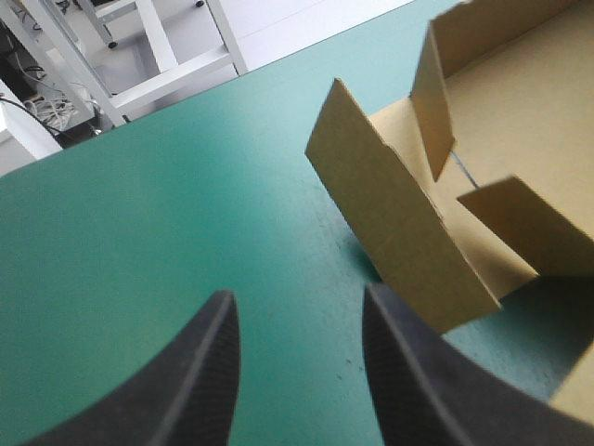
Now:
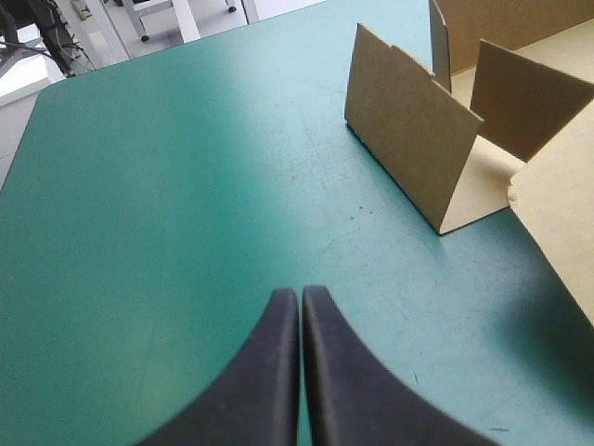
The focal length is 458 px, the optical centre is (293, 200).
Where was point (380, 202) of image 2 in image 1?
hidden
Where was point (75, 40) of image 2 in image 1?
[37, 61]
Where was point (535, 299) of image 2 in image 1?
out of view
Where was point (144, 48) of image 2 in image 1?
[112, 57]
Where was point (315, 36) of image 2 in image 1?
[281, 104]
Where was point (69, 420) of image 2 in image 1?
out of view
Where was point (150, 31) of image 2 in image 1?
[117, 36]
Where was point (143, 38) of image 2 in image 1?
[110, 45]
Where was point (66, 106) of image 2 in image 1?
[17, 207]
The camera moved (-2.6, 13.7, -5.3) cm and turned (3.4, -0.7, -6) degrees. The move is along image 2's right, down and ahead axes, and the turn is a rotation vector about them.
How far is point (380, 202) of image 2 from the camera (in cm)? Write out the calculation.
Same point in image 1: hidden, so can't triangulate
Depth by eye ≈ 38.8 cm
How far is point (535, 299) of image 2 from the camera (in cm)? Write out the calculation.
Same point in image 1: out of view, so can't triangulate
Depth by eye ≈ 29.9 cm
